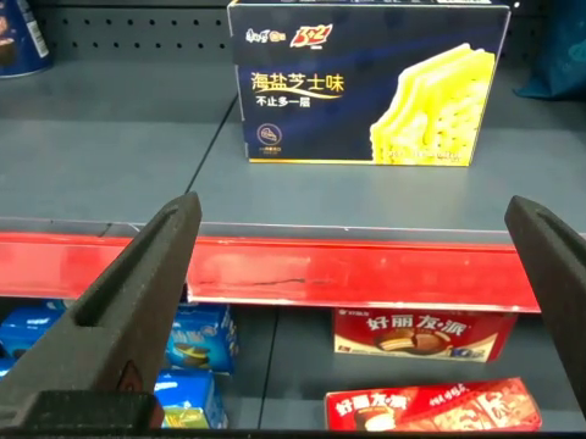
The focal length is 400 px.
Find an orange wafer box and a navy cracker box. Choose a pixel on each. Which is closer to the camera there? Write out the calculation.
Orange wafer box: pixel (491, 406), depth ≈ 47.6 cm
Navy cracker box: pixel (366, 72), depth ≈ 27.7 cm
Depths: 27.7 < 47.6
Closer to the camera: navy cracker box
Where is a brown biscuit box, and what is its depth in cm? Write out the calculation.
Location: (398, 333)
Opposite edges: (335, 328), (505, 338)
Apparent size = √((505 - 335)² + (338 - 328)²) = 170 px
Physical size ≈ 25.9 cm
Depth = focal length × physical size / apparent size = 400 × 25.9 / 170 = 60.9 cm
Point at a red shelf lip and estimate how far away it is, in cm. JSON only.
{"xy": [247, 270], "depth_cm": 25.4}
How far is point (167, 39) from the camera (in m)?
0.467
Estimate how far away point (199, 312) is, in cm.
54.5
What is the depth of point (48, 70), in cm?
45.9
